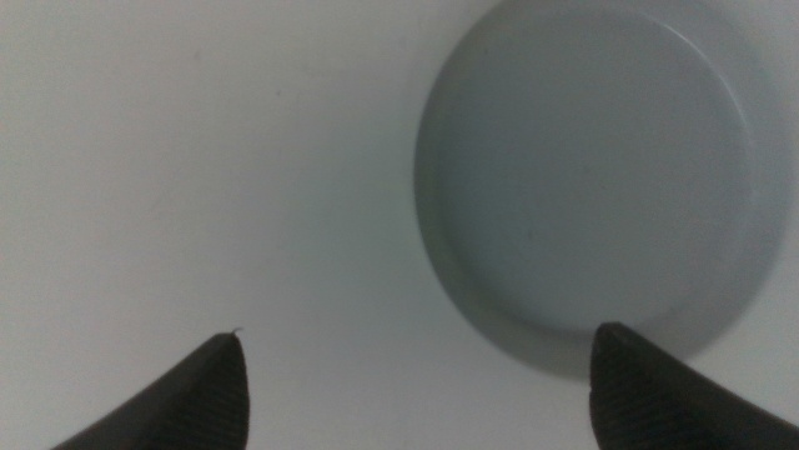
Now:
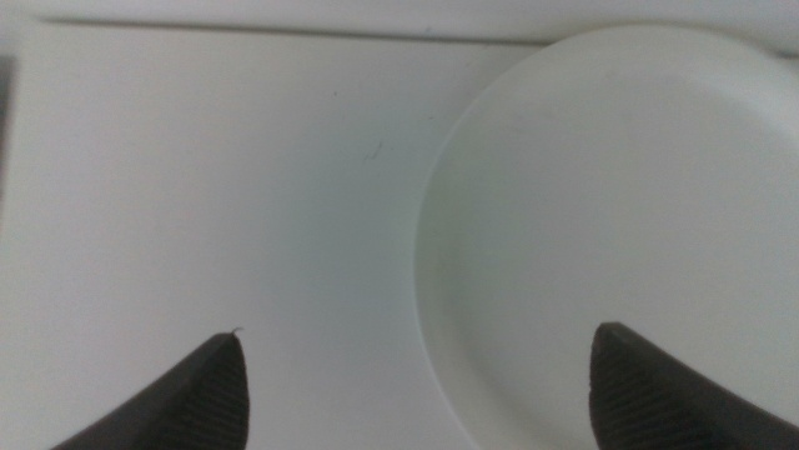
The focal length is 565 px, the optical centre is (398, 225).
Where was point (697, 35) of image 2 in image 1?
out of view
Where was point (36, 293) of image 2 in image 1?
out of view
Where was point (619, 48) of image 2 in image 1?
out of view
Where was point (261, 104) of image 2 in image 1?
out of view
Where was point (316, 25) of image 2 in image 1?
out of view
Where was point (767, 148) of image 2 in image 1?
out of view
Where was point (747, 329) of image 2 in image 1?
out of view
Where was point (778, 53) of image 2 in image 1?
out of view
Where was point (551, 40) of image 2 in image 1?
out of view
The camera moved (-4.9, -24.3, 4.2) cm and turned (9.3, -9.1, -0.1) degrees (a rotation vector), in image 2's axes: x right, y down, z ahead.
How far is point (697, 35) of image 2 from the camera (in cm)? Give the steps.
In image 1: out of view, so can't triangulate
Depth by eye ≈ 23.9 cm
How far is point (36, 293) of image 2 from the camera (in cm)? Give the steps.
In image 1: out of view, so can't triangulate
Depth by eye ≈ 23.4 cm
